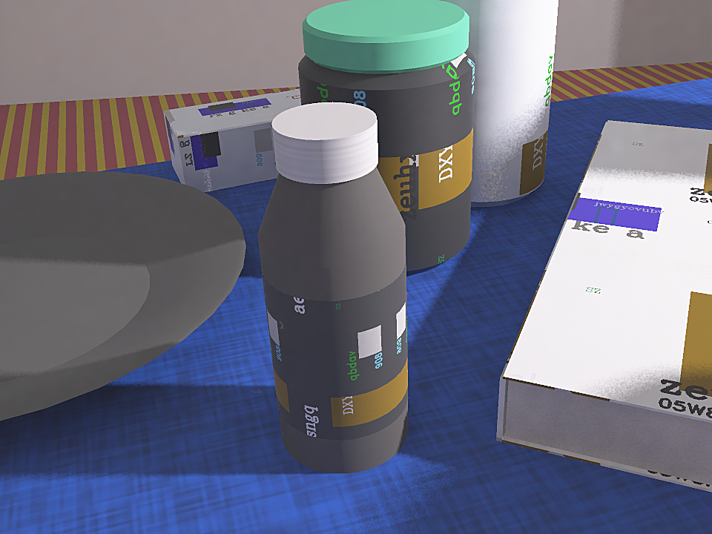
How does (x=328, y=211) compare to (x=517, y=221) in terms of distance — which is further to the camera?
(x=517, y=221)

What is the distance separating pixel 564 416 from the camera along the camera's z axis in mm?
270

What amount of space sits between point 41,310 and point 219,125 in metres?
0.15

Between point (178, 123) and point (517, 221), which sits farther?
point (178, 123)

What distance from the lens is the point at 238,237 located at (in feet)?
1.24

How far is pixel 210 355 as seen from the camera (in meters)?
0.33

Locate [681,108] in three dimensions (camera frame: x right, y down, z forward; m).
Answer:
(0.218, -0.106, 0.549)

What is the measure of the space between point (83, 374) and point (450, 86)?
0.18m

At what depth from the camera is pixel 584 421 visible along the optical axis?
268mm

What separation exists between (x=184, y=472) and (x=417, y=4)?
8.76 inches

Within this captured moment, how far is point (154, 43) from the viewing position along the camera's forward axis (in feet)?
9.09

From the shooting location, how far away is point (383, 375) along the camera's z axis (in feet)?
0.85

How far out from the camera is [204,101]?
9.129ft

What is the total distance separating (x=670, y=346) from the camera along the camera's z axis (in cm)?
27.9

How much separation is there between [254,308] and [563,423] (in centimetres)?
14.9

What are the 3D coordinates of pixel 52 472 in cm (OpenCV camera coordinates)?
(-10.4, 7.0, 28.0)

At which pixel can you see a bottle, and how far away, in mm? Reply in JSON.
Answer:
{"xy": [335, 291], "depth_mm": 237}

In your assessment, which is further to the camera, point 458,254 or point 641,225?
point 458,254
